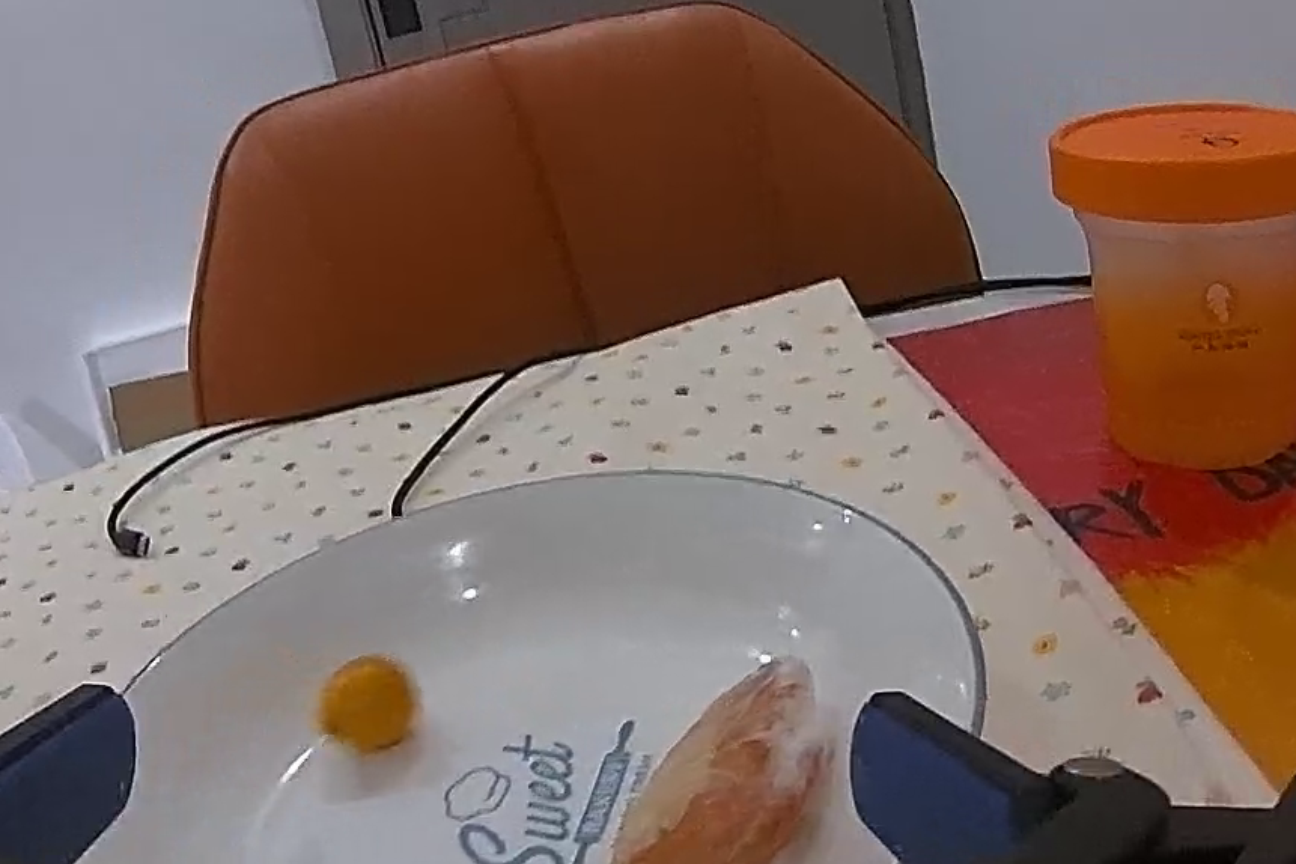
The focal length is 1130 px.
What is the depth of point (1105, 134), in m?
0.315
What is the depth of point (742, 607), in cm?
28.0
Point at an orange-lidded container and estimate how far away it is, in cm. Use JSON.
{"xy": [1200, 294], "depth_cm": 28.8}
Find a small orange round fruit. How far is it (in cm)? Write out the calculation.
Position in the image: (366, 703)
Edges: (347, 750), (393, 657)
Apparent size = sqrt((393 - 347)**2 + (750 - 657)**2) = 104 px
Physical size ~ 2.7 cm
Distance = focal length * physical size / apparent size = 1130 * 2.7 / 104 = 29.3 cm
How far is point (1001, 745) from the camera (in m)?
0.227
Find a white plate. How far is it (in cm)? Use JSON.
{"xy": [607, 550], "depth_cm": 30.9}
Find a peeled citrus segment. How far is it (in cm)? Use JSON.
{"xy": [727, 813], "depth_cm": 20.7}
